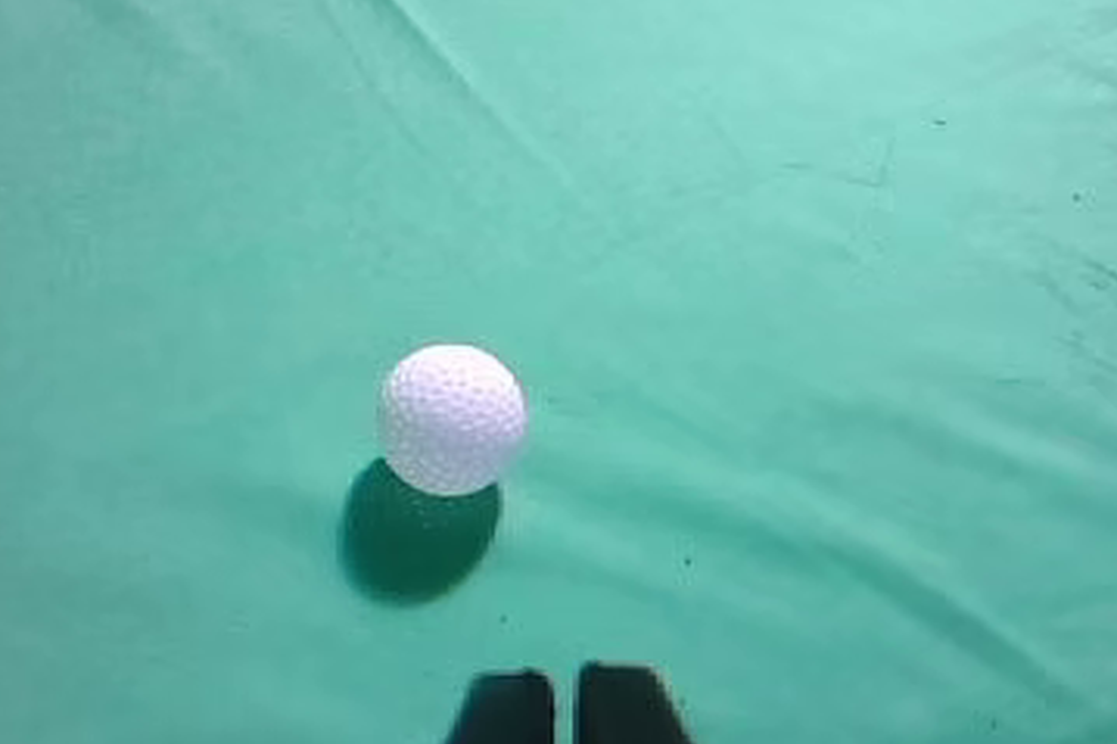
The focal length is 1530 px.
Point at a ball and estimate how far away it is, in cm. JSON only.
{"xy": [455, 406], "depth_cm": 38.4}
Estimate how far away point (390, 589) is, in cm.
39.2
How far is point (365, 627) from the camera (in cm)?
38.4
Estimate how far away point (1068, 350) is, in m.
0.464
